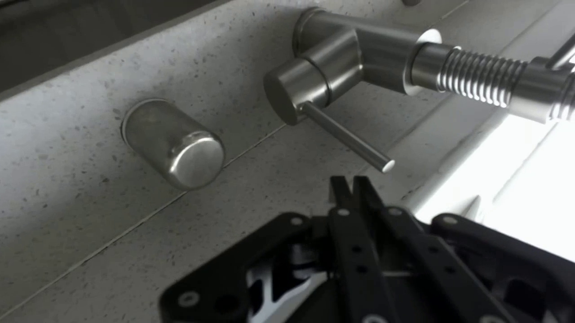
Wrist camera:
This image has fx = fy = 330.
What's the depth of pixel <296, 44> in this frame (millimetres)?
298 mm
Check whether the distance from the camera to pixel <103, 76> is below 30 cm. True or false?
true
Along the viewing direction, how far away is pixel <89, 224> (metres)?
0.243 m
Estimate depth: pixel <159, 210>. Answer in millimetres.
276 mm
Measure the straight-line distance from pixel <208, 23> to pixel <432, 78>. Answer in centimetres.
16.3 cm
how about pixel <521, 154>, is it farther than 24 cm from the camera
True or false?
true
